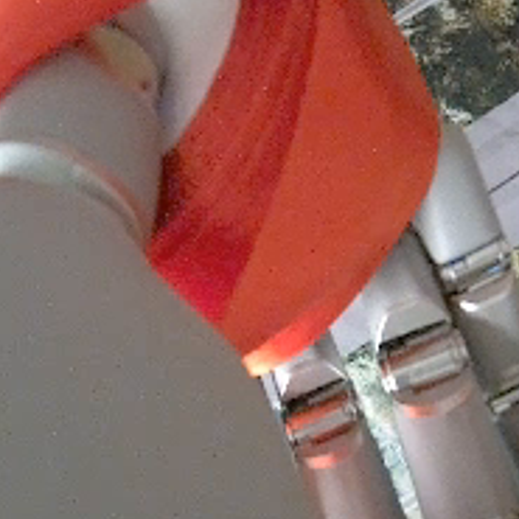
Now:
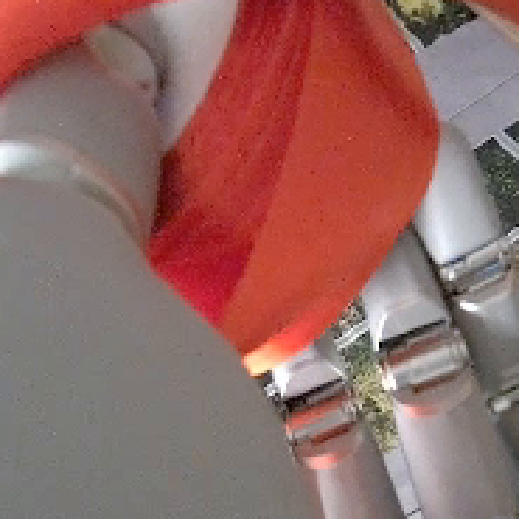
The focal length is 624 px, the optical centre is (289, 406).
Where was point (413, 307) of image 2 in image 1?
moved
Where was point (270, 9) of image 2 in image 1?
moved
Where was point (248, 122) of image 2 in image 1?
moved
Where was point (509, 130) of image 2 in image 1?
out of view
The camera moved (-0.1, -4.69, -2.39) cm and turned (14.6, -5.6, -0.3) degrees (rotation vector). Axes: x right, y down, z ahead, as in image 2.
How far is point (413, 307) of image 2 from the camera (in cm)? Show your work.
Same point in image 1: it moved, so can't triangulate
Depth ≈ 12.0 cm
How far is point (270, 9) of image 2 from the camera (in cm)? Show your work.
Same point in image 1: it moved, so can't triangulate
Depth ≈ 9.0 cm
